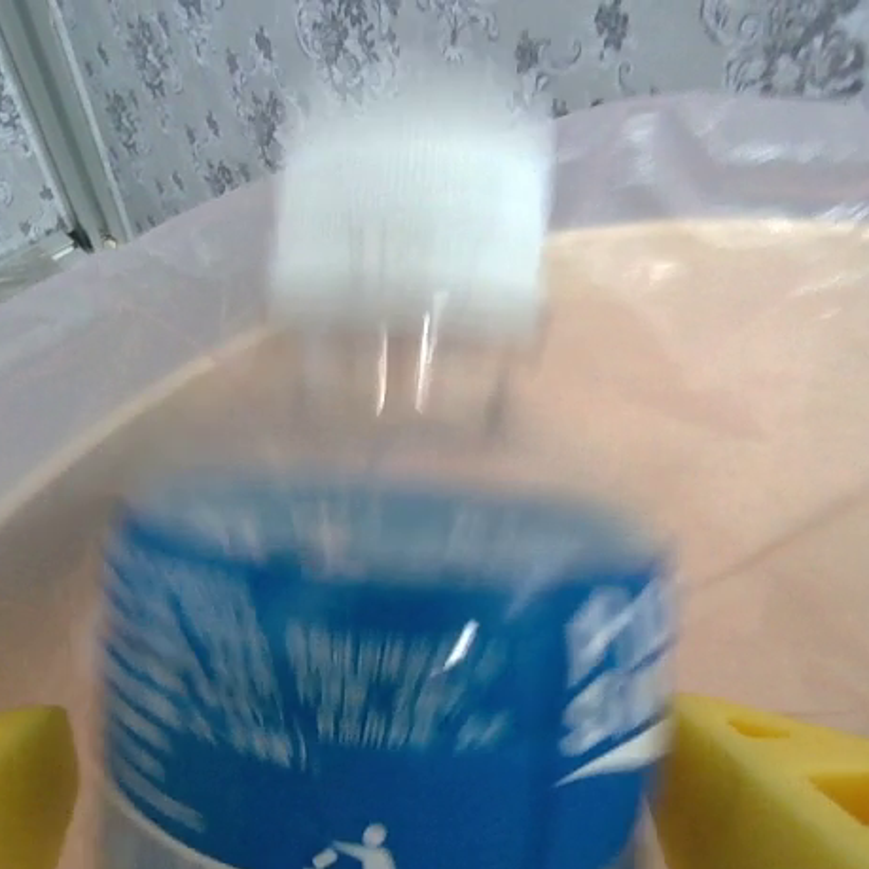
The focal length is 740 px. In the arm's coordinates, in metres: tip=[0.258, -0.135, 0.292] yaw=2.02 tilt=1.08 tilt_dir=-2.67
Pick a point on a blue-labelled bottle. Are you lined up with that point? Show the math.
Blue-labelled bottle: pixel (360, 667)
Spot straight below the gripper: (357, 735)
Offset right in the picture ≈ 0.001 m
Offset up in the picture ≈ 0.000 m
Picture right, in the arm's axes = (cos(yaw), sin(yaw)) = (cos(2.02), sin(2.02)) = (-0.434, 0.901)
Picture up, in the arm's axes = (-sin(yaw), cos(yaw)) = (-0.901, -0.434)
Move = offset right × picture right + offset up × picture up = 0.001 × (-0.434, 0.901) + 0.000 × (-0.901, -0.434) = (0.000, 0.001) m
Goal = tip + move = (0.258, -0.135) + (0.000, 0.001) = (0.258, -0.134) m
Length of the move = √(0.000² + 0.001²) = 0.001 m
Lined up (within 0.02 m)? 0.001 < 0.02, so yes
